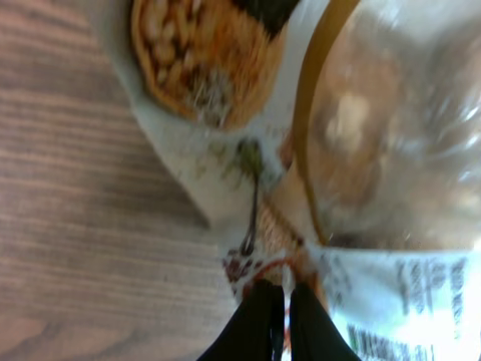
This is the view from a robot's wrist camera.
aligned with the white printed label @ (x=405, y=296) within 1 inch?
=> No
